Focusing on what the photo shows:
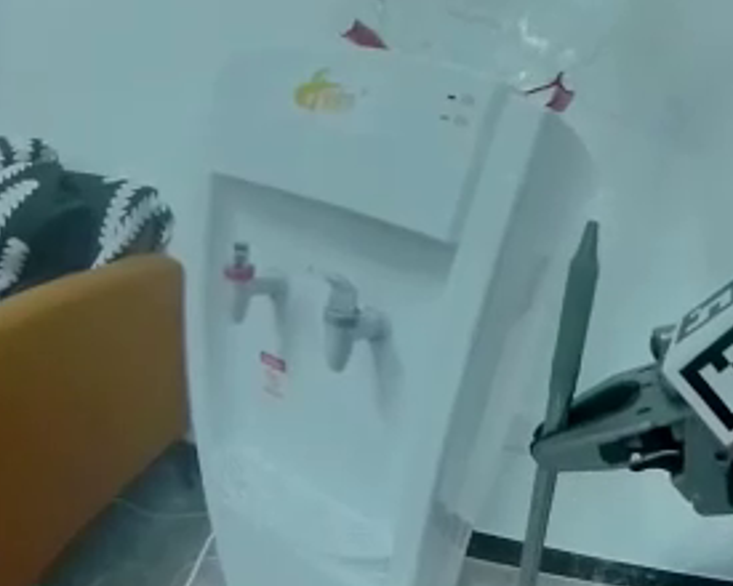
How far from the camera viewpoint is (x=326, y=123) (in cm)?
30.0

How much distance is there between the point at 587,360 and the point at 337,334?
0.51 meters

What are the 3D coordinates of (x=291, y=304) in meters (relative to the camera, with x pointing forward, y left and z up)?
(0.376, 0.063, -0.009)

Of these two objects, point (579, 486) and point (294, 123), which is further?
point (579, 486)

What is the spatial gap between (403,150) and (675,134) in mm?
503

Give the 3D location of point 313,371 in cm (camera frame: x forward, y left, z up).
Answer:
(38.3, 4.9, -6.8)

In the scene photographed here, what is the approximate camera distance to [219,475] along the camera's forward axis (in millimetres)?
457

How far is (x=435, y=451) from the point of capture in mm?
295

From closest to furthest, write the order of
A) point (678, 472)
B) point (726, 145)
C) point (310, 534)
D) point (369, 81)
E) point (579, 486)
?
point (678, 472) → point (369, 81) → point (310, 534) → point (726, 145) → point (579, 486)

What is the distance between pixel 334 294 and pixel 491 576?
0.86 metres

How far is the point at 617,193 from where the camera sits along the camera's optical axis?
0.55 metres

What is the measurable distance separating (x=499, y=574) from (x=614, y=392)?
2.610 feet

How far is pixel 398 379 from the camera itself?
328 millimetres

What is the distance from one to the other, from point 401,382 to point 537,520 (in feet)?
0.53

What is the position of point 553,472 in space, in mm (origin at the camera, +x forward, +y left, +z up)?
(250, -127, -128)

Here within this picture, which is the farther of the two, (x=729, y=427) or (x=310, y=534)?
(x=310, y=534)

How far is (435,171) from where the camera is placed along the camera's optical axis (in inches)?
10.07

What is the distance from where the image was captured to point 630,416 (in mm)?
207

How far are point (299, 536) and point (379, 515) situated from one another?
0.09 m

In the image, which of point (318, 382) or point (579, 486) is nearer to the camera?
point (318, 382)

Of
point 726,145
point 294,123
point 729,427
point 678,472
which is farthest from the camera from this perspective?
point 726,145

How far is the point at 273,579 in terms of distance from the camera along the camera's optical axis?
47.0cm

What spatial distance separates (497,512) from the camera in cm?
76.1
